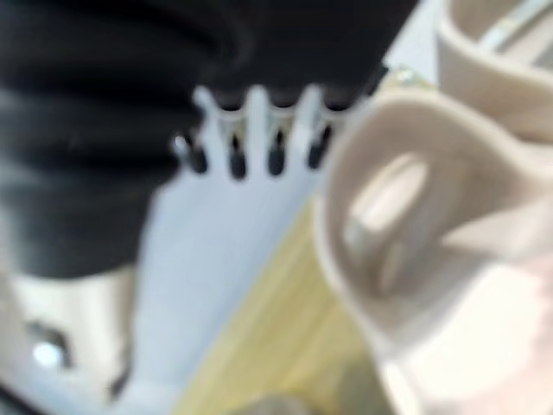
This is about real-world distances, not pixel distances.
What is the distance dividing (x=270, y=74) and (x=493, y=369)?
15.9 cm

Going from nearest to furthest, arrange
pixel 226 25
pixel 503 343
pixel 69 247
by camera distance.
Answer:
1. pixel 226 25
2. pixel 69 247
3. pixel 503 343

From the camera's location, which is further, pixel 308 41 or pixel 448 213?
pixel 448 213

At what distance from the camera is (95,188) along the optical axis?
6.1 centimetres

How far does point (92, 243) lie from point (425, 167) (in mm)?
160

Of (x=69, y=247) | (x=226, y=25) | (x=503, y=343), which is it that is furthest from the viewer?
(x=503, y=343)

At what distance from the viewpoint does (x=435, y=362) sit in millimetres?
125

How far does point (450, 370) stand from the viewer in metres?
0.125

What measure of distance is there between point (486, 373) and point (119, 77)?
0.583ft

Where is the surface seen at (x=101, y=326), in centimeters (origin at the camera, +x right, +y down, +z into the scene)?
(-5.8, 3.8, 9.8)

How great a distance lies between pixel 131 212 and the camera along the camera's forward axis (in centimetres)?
7.1

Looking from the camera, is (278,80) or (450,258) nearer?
(278,80)

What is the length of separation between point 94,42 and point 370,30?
5.6 centimetres

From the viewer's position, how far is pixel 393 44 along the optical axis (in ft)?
0.221

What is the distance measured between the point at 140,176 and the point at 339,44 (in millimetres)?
56

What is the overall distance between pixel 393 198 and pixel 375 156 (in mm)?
29

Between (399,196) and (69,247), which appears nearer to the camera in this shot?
(69,247)

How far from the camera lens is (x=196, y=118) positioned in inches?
2.51

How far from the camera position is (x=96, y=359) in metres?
0.114

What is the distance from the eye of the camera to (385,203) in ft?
0.521

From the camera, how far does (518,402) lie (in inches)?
4.69

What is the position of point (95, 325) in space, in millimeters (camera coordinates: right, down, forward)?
(-59, 37, 96)

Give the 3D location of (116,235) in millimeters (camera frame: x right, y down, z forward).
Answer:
(-40, 4, 75)
